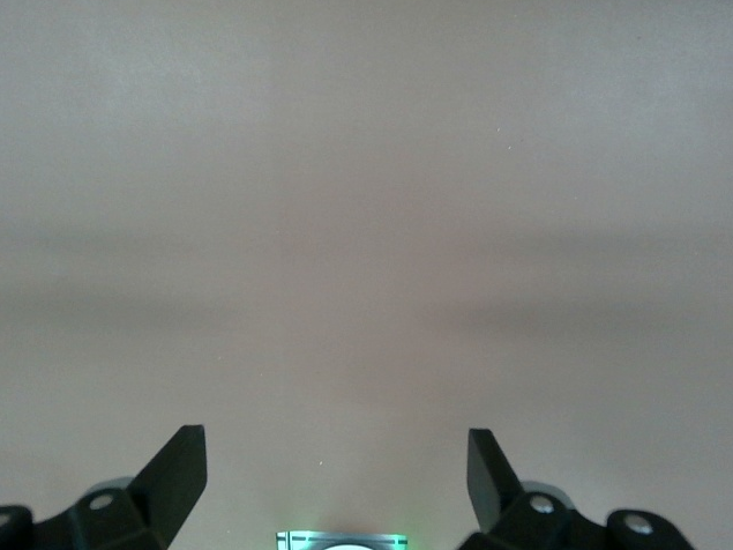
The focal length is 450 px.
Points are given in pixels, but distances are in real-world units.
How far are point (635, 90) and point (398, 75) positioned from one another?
0.254m

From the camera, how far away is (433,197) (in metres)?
0.511

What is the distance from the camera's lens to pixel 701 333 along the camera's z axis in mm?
551

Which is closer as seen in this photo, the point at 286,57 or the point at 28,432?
the point at 286,57

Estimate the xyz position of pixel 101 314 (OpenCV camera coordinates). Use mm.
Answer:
(-337, 51, 566)

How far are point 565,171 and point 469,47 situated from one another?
6.74 inches

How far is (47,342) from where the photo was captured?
0.579 meters

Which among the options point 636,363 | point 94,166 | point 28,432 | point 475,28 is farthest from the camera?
point 28,432

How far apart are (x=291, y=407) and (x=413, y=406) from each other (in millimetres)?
163

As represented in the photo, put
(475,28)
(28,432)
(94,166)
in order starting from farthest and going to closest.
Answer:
1. (28,432)
2. (94,166)
3. (475,28)

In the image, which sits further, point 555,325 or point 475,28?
point 555,325

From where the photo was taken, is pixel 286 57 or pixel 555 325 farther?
pixel 555 325

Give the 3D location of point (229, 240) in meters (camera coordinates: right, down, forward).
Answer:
(-0.164, -0.041, 0.533)

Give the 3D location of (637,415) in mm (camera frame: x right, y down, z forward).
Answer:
(362, 187, 588)

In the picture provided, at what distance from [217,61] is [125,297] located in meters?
0.304

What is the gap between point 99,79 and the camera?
48.3 cm

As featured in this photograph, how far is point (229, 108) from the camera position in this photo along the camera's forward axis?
489mm

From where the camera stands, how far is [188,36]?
46.8cm

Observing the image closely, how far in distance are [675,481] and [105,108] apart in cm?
87.2

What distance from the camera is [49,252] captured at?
543 mm

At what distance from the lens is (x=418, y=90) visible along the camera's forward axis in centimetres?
47.8

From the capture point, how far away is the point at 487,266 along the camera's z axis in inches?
21.00

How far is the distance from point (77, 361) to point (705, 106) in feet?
2.658
